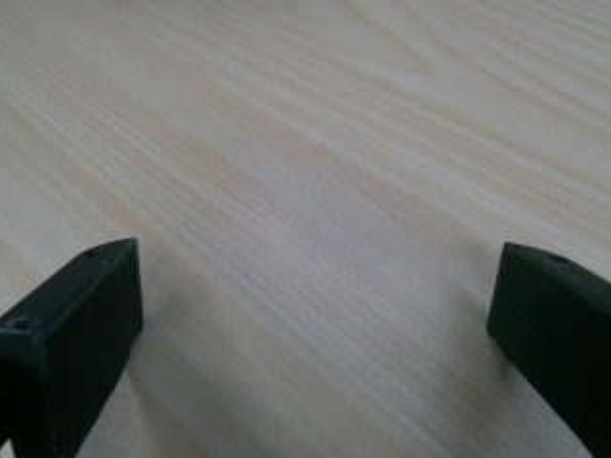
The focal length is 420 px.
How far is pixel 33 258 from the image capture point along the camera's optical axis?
10.5 cm

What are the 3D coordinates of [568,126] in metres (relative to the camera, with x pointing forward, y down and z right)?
(0.138, -0.033, 0.083)

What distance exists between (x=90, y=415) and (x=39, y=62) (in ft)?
0.436

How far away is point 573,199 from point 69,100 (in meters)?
0.159

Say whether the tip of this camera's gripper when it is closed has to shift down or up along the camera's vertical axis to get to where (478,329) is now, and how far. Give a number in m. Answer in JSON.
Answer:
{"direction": "down", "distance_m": 0.018}

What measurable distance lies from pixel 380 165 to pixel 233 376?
2.88 inches

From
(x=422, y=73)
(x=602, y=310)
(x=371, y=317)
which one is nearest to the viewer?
(x=602, y=310)

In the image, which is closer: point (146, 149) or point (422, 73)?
point (146, 149)

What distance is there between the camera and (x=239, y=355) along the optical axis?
0.097 metres

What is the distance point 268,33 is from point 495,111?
0.276ft

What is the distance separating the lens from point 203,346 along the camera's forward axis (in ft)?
0.319

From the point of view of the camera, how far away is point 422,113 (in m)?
0.138

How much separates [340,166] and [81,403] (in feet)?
0.298

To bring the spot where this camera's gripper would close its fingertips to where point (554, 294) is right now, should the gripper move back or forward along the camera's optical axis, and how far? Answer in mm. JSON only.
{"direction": "back", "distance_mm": 40}

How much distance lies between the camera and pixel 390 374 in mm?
97

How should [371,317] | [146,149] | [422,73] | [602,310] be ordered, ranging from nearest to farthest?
[602,310]
[371,317]
[146,149]
[422,73]

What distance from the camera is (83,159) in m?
0.121

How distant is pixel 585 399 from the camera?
0.069 m

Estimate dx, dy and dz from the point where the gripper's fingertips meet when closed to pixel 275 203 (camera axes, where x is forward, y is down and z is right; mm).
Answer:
(5, -14, -9)

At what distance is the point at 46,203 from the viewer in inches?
4.44

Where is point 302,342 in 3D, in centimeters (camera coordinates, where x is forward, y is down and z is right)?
(9.9, 2.7, -0.1)

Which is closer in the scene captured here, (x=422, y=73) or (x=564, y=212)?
(x=564, y=212)

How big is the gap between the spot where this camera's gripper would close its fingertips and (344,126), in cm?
4.5

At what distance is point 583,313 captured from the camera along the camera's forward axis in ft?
0.222

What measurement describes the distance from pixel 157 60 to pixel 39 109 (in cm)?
4.3

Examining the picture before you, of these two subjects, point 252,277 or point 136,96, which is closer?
point 252,277

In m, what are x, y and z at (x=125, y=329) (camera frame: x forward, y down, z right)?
(0.077, 0.019, -0.034)
